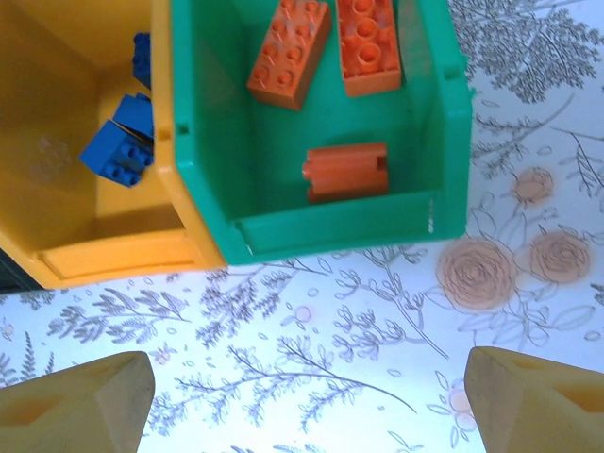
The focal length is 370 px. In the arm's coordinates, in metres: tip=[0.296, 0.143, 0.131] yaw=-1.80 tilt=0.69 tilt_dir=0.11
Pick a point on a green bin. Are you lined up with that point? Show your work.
Green bin: pixel (212, 123)
Where the gripper would land if it went straight down: (363, 332)
Gap right in the picture: about -0.060 m
Gap up in the picture: about 0.103 m
Picture right, in the arm's axes = (cos(yaw), sin(yaw)) = (cos(-1.80), sin(-1.80)) = (-0.227, -0.974)
Picture up, in the arm's axes = (-sin(yaw), cos(yaw)) = (0.974, -0.227)
Move = gap right * picture right + gap up * picture up = -0.060 * (-0.227, -0.974) + 0.103 * (0.974, -0.227) = (0.114, 0.035) m
Goal = tip + move = (0.296, 0.143) + (0.114, 0.035) = (0.410, 0.178) m
Distance to move = sqrt(0.114^2 + 0.035^2) = 0.119 m
Lined up (within 0.02 m)? 0.119 >= 0.02, so no
